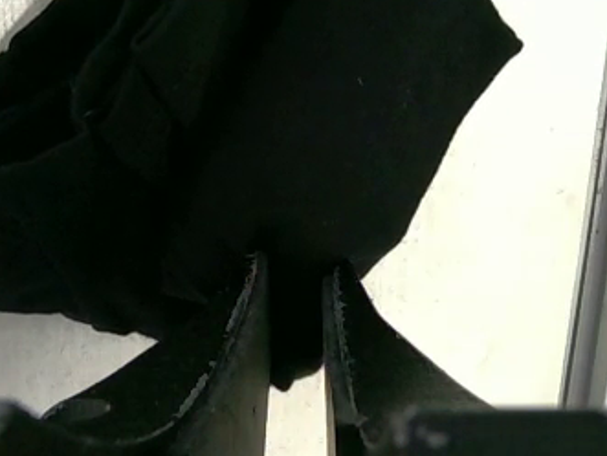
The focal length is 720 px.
The 3D distance between the spot at 72,244 and the spot at 589,339 comes to 251 millimeters.
The 3D distance between the spot at 182,55 and the spot at 354,229 comes to 46 millimeters.
The 3D distance between the spot at 92,367 and the spot at 541,314 comes to 174 millimeters.
The range from the camera to the spot at 92,367 is 170 millimeters.
The spot at 589,339 appears at a camera distance of 317 millimeters.
Depth comparison of the spot at 182,55 and the spot at 499,253: the farther is the spot at 499,253.
The nearer to the camera, of the spot at 72,244 and the spot at 541,314, is the spot at 72,244.
